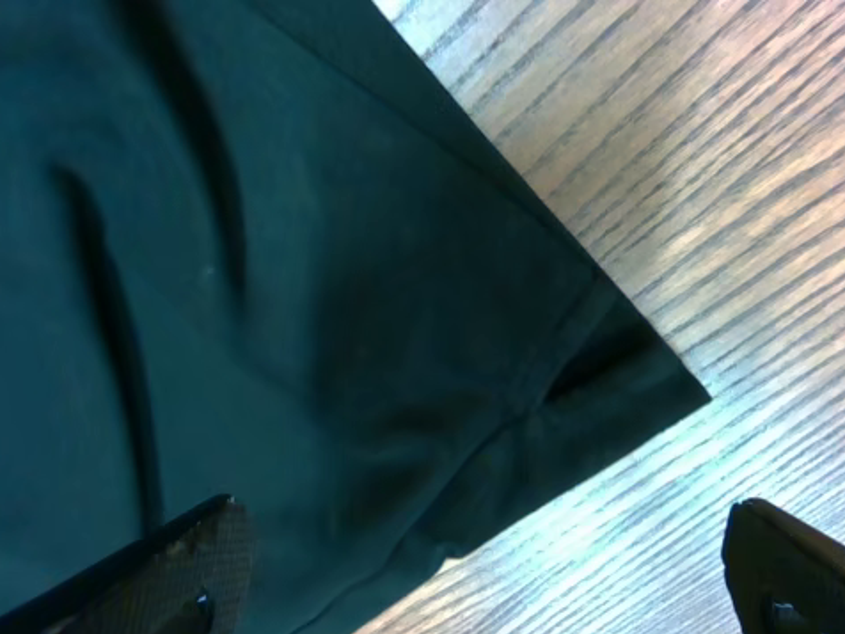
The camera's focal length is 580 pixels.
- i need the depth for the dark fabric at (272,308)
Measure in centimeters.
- 17.6 centimeters.
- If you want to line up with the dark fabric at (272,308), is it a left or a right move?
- Left.
